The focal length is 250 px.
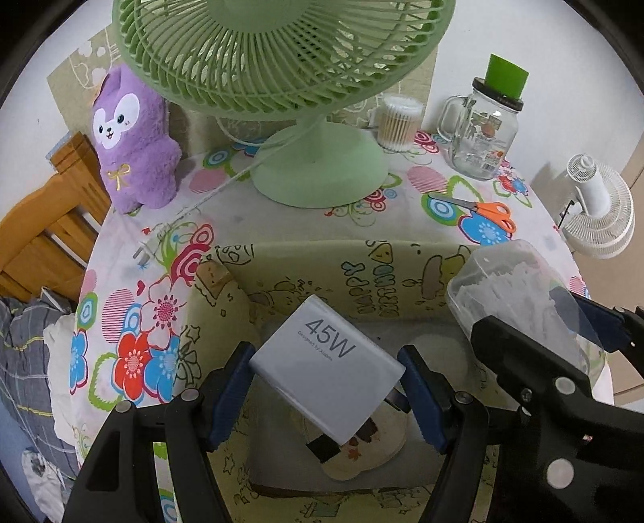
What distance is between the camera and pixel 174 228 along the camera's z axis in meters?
0.251

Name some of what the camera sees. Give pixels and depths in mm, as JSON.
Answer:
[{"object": "open yellow-green cartoon-print fabric box", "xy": [282, 270], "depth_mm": 123}]

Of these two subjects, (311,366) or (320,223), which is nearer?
(311,366)

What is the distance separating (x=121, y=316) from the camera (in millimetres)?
200

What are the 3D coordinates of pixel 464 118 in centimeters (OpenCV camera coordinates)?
(18.1, -21.1, 23.2)

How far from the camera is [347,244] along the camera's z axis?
11.5 cm

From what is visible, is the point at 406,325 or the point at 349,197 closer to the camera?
the point at 406,325

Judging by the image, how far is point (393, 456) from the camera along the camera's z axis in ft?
0.464

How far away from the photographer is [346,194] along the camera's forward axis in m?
0.258

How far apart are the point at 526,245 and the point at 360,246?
89mm

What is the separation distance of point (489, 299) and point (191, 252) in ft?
0.849

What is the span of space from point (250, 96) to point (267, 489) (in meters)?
0.270

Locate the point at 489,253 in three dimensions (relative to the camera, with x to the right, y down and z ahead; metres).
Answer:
(0.079, -0.013, 0.099)

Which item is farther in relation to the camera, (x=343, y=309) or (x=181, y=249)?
(x=181, y=249)

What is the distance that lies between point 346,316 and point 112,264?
0.298m

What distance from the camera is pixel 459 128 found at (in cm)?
24.9

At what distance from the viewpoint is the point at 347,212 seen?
253 mm

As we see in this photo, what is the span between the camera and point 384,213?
252 millimetres
